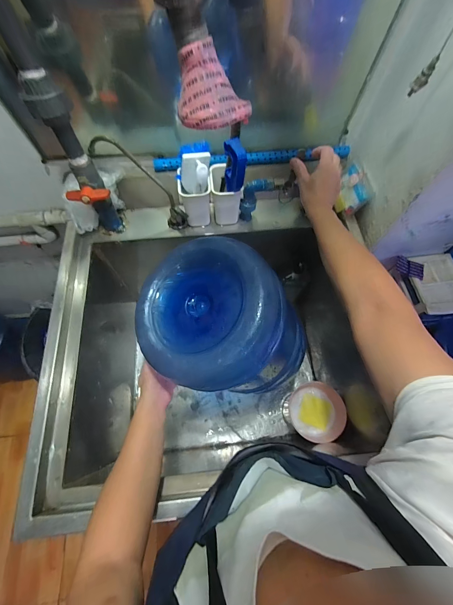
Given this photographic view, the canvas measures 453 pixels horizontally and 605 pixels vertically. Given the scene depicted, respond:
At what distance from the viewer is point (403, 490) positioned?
0.208m

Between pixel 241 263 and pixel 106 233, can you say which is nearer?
pixel 241 263

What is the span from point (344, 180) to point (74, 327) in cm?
71.7

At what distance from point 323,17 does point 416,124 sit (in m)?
0.993

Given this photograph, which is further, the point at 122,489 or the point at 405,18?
the point at 405,18

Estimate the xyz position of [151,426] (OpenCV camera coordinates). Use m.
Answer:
(-0.125, 0.207, 0.431)

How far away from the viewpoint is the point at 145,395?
45.7cm

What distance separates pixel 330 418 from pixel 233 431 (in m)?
0.298

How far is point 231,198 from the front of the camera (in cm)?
57.2

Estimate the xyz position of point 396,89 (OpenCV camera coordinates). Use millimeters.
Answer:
(325, -408, 494)

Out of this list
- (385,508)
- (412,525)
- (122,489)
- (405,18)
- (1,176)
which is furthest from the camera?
(1,176)

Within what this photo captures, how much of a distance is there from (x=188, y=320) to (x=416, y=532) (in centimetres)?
33.5

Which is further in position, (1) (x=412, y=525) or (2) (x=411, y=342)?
(2) (x=411, y=342)

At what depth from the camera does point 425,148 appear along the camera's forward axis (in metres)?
0.449

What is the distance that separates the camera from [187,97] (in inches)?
8.96

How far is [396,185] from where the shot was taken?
1.713ft

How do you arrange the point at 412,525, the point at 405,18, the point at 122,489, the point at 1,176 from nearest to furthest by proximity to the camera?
the point at 412,525
the point at 122,489
the point at 405,18
the point at 1,176

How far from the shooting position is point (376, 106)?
1.794 feet

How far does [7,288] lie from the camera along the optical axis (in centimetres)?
129.8

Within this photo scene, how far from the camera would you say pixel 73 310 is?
56.7 centimetres

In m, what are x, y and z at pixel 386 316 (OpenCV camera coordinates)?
(0.209, 0.018, 0.337)

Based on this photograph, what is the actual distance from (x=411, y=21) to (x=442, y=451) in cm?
65.9

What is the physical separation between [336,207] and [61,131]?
595 mm
